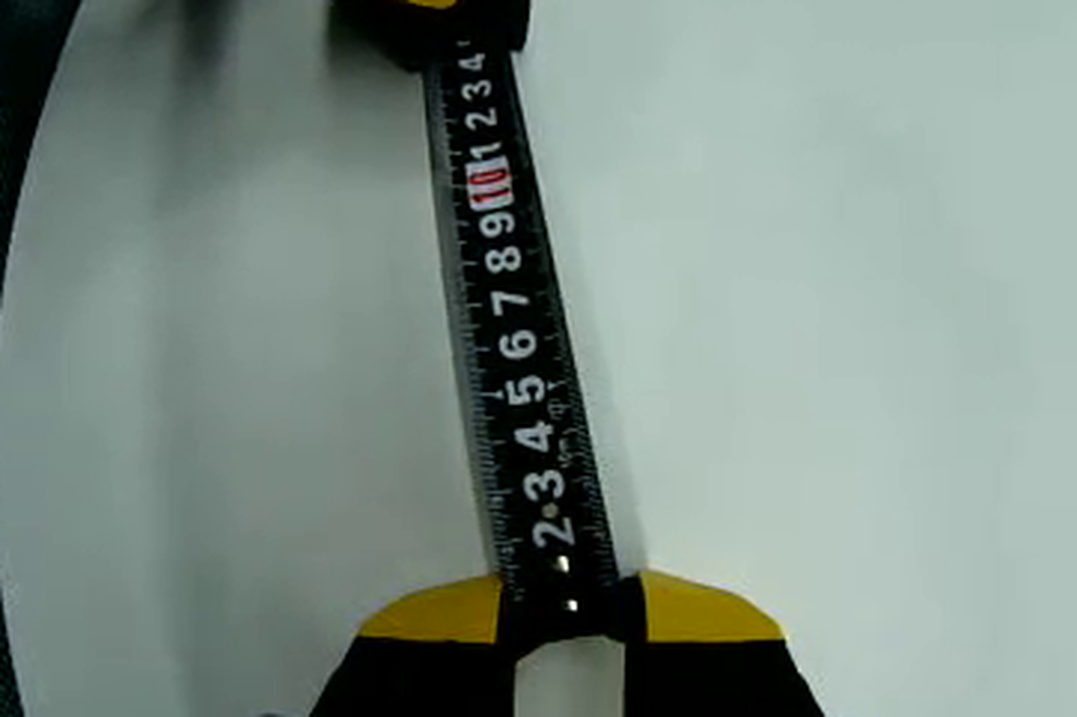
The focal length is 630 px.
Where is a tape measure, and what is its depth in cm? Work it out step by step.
Position in the image: (528, 435)
Endpoints: (455, 352), (567, 332)
Size in pixels = √((567 − 455)² + (352 − 332)²) = 114 px
Actual size ≈ 2.2 cm
Distance = focal length × actual size ÷ size in pixels = 630 × 2.2 ÷ 114 = 12.2 cm
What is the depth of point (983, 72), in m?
0.17
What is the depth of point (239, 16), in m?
0.19
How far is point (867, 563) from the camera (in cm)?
12.0
